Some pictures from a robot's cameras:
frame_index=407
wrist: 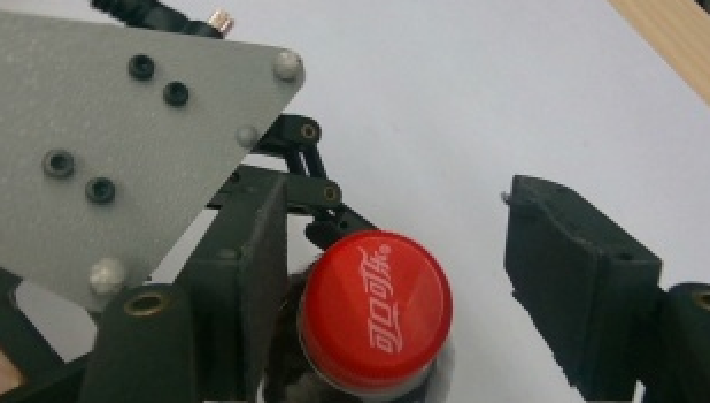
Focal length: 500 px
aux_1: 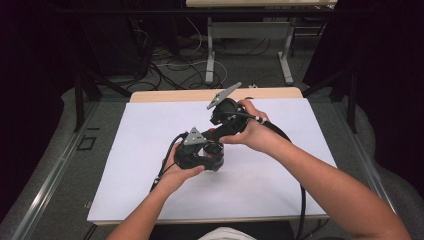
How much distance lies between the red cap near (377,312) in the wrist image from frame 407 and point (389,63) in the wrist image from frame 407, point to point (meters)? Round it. roughly 0.30 meters
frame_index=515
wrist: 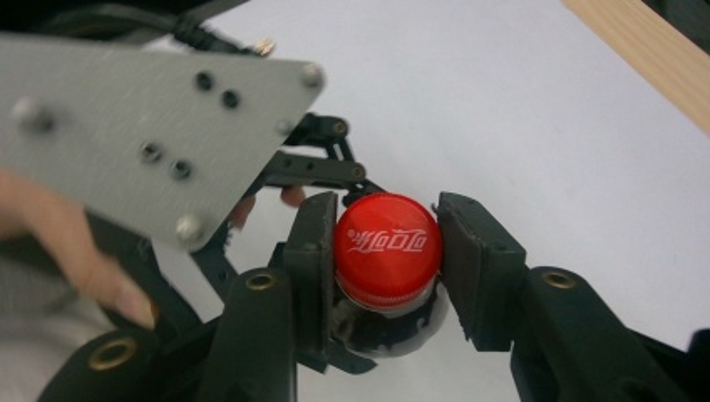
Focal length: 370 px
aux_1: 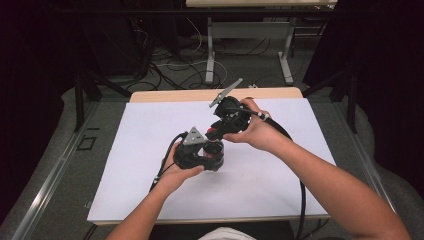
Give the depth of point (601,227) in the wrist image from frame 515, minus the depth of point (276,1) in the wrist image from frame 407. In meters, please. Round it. -0.10 meters
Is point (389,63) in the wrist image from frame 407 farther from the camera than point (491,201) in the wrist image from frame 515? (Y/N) Y
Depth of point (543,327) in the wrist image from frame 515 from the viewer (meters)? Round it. roughly 0.06 meters
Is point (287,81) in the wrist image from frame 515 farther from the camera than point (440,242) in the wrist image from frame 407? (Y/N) N
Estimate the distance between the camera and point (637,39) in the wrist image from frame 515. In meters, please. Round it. roughly 0.39 meters
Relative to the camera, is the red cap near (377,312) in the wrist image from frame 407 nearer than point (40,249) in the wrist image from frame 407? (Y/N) N
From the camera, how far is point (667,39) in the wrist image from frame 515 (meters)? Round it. roughly 0.39 meters
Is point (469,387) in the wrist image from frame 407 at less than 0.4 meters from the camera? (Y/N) Y
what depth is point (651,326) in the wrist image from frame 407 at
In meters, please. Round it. roughly 0.07 meters
